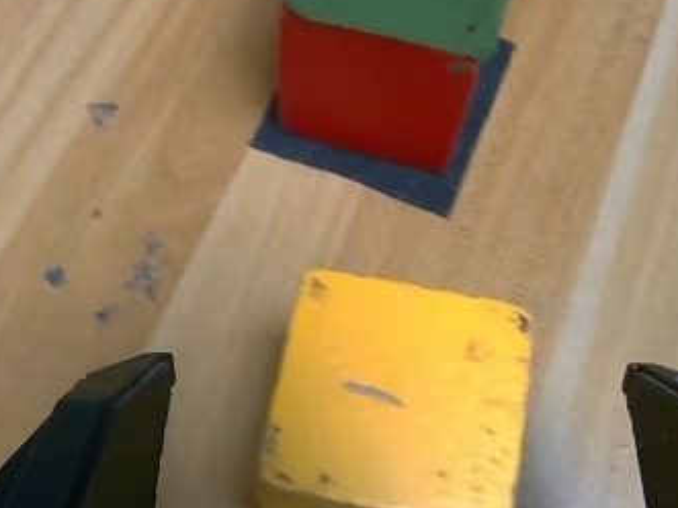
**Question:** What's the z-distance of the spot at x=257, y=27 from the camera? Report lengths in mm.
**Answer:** 206

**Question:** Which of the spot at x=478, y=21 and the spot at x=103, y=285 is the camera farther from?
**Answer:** spot at x=103, y=285

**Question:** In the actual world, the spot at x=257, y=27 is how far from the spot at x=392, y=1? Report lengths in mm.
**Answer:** 65

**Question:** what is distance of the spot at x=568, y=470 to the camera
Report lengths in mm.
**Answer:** 158

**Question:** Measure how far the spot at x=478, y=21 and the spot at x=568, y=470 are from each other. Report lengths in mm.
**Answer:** 87

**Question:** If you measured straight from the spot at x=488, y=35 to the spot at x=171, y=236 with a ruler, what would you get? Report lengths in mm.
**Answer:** 78

